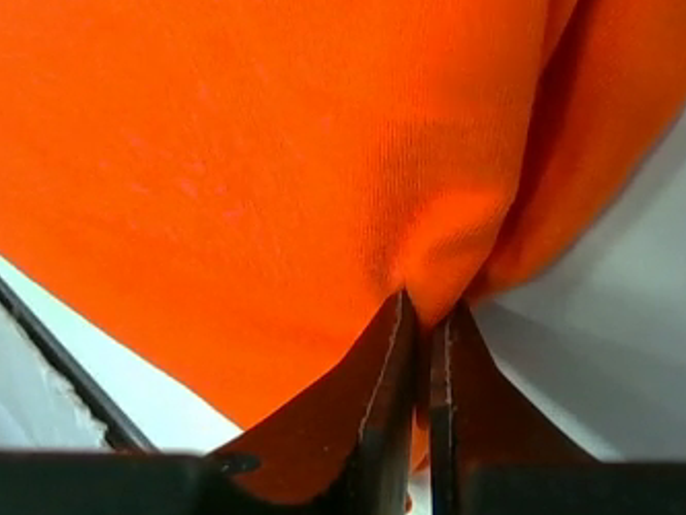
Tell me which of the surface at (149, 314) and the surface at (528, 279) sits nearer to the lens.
The surface at (528, 279)
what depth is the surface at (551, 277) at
0.132 metres
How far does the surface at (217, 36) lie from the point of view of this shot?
0.161 metres
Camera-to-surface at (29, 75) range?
0.229 metres
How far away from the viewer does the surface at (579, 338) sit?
0.132 metres
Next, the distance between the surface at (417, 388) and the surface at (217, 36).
0.091 metres
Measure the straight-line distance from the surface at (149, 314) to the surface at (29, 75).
0.072 metres
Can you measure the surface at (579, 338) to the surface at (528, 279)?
0.013 metres
